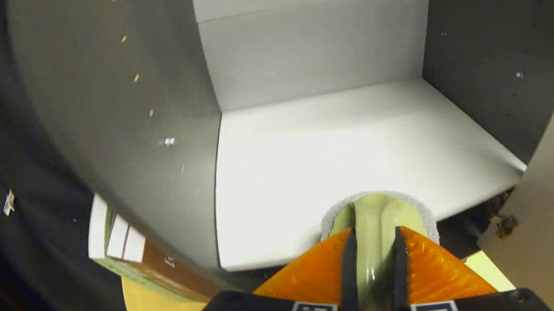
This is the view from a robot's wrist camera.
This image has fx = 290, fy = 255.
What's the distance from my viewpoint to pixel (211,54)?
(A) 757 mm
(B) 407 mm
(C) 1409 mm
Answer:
(B)
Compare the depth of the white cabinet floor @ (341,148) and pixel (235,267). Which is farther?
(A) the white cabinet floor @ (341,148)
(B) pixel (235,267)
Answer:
(A)
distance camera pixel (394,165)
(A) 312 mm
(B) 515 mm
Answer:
(A)
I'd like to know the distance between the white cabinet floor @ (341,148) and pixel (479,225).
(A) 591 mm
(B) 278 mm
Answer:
(B)
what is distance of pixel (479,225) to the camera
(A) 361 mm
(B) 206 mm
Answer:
(A)
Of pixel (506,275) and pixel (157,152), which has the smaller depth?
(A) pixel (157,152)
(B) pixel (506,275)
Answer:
(A)
